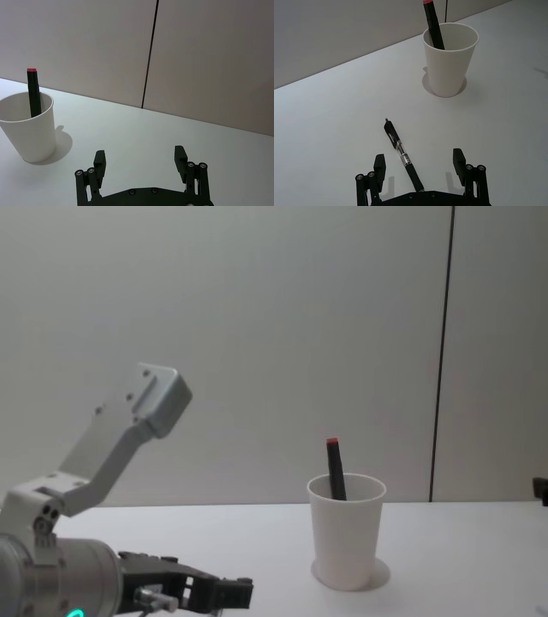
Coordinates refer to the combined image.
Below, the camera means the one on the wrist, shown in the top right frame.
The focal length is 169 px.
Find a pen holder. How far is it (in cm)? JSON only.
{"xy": [450, 60], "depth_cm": 25.8}
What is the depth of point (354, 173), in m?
0.243
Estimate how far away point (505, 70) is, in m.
0.376
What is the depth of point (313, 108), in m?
0.328
